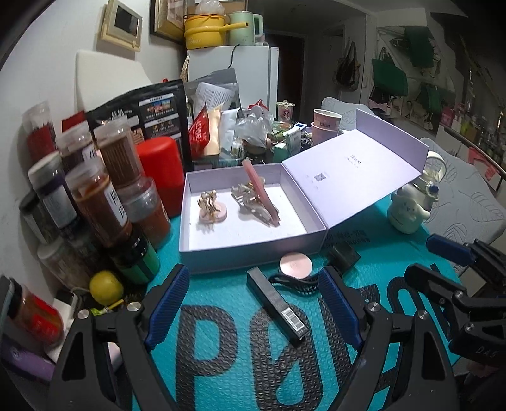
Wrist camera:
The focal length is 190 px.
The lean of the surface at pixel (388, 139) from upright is 10°.
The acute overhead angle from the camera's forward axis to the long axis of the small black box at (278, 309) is 34°.
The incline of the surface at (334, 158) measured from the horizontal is 25°.
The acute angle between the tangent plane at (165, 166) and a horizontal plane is 86°.
